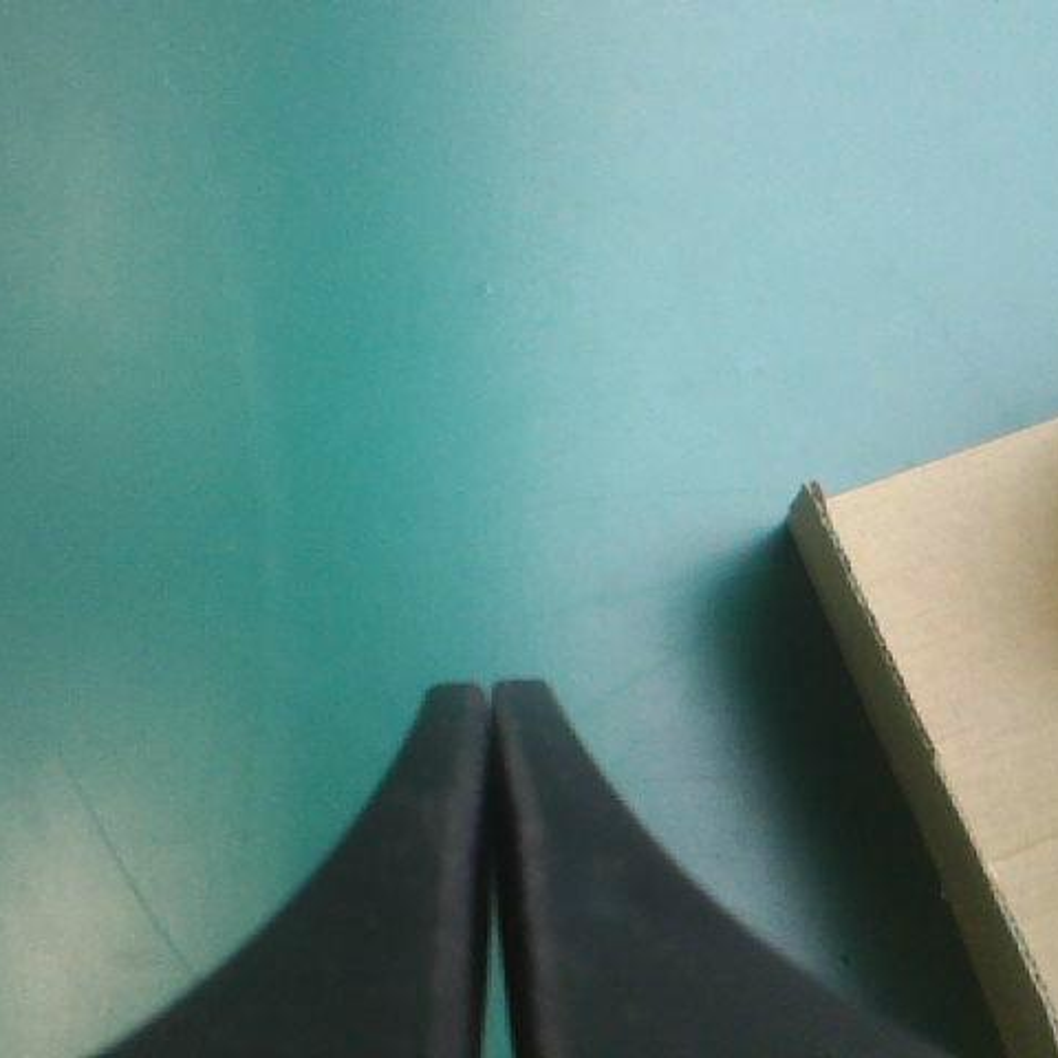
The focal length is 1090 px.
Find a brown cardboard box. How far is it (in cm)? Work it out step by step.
Pixel: (979, 574)
Opposite edges: (991, 444), (991, 1001)
Size in the image = 1001 - 444 = 557 px
Real size ~ 15.5 cm
Distance = focal length * real size / size in the image = 1090 * 15.5 / 557 = 30.3 cm
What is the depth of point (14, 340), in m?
0.350
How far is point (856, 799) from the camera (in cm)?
31.0
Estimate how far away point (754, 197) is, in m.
0.353
